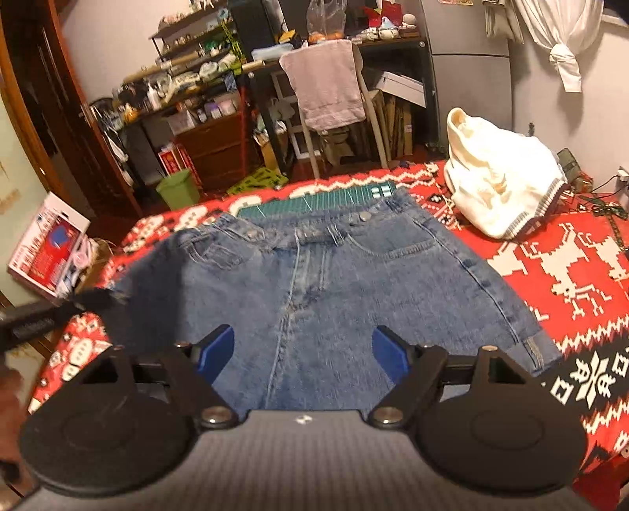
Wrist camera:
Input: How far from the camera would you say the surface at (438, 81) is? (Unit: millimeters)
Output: 1230 millimeters.
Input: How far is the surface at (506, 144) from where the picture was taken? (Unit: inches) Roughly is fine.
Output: 14 inches.
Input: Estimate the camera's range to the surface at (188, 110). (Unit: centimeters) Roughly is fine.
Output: 164 centimeters.
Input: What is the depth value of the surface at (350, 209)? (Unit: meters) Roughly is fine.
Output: 0.46 meters.
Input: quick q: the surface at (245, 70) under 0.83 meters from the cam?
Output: Nope.
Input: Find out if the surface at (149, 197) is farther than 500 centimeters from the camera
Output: Nope.
